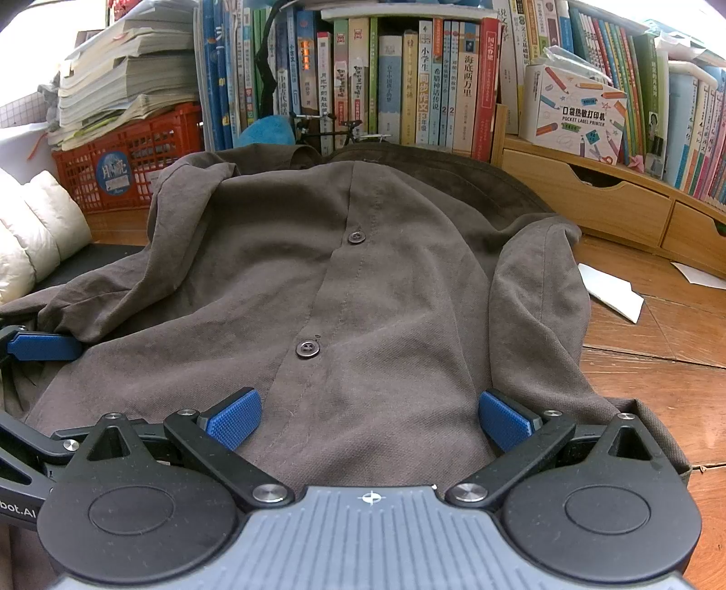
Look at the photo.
Guess how far the point at [374, 496] is from the lens. I need it in meters. Answer: Roughly 0.058 m.
Give me the range from the camera to the point at [385, 440]. I need it in meters. Answer: Its depth is about 0.126 m.
Can you tell if the point at [212, 258] is more than 0.09 m away from the camera? Answer: yep
